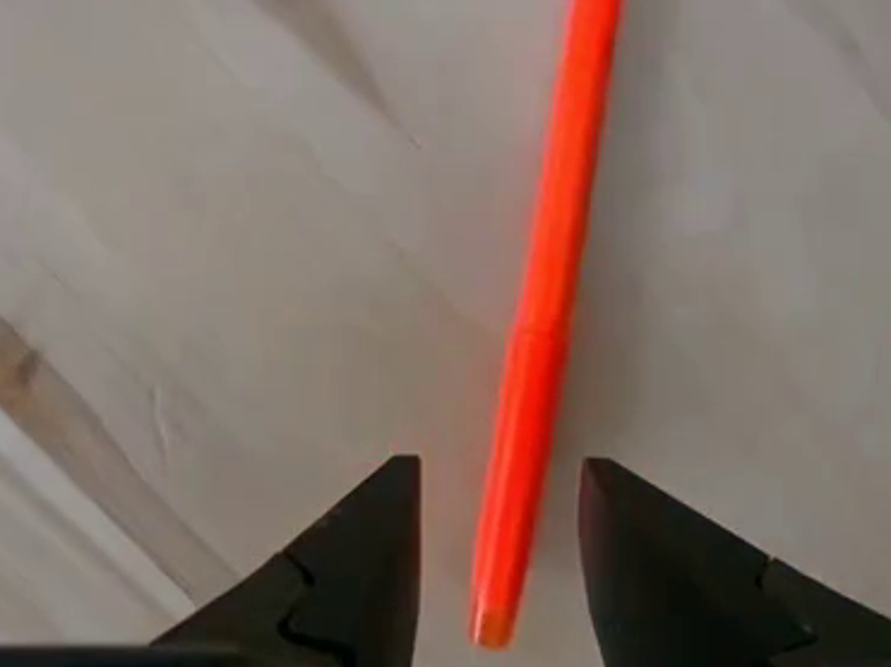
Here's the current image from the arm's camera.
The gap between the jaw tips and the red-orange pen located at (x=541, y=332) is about 4.8 centimeters.
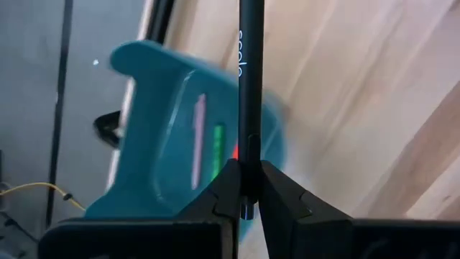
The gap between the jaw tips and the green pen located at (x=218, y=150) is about 22.1 centimeters.
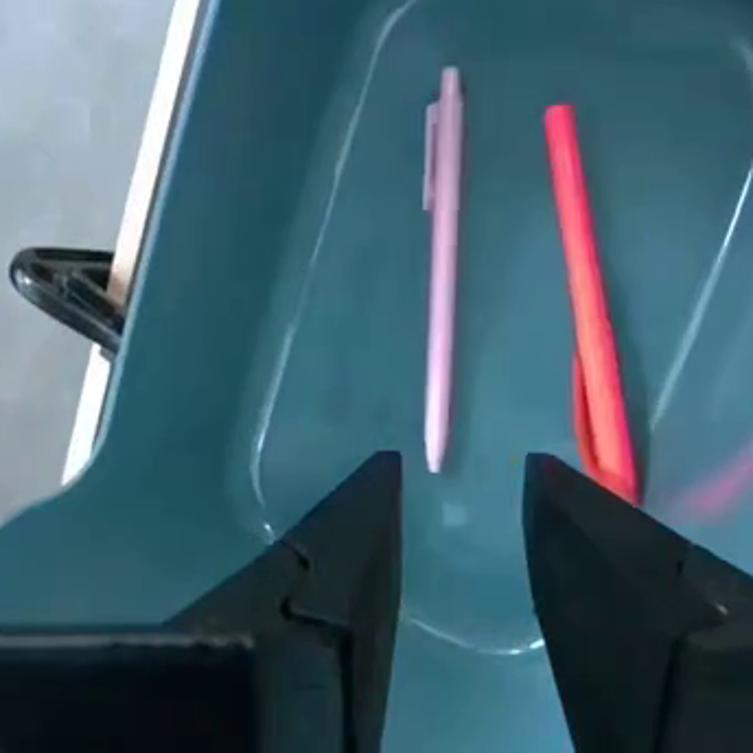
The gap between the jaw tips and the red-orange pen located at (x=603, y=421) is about 14.6 centimeters.
